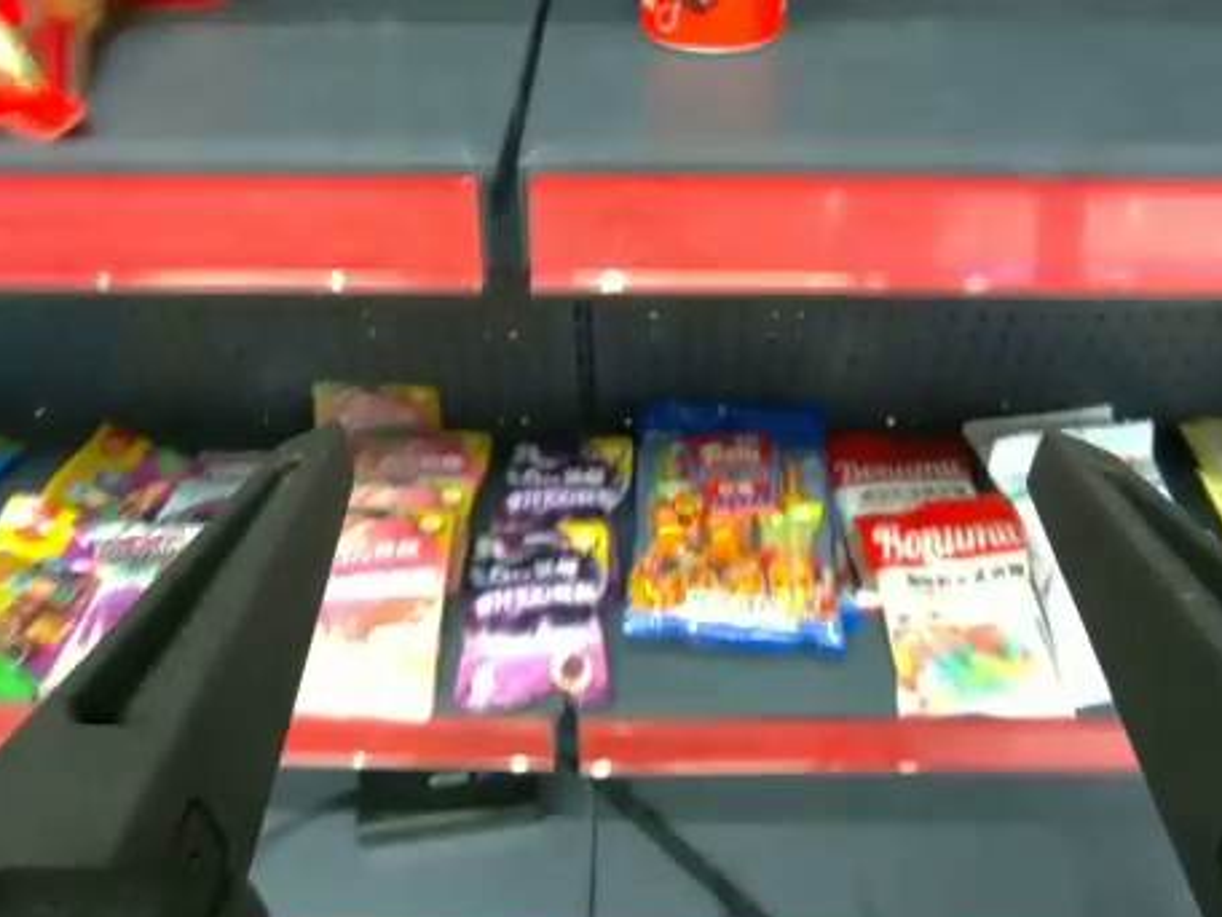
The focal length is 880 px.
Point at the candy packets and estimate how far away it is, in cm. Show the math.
Pixel: (711, 524)
Opposite edges: (636, 518), (836, 533)
Span in the image = √((836 − 636)² + (533 − 518)²) = 201 px
Actual span ≈ 15.7 cm
Distance from the camera = focal length × actual span ÷ span in the image = 880 × 15.7 ÷ 201 = 68.7 cm
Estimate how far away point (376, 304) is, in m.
0.719
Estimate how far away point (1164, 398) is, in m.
0.784
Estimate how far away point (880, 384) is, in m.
0.769
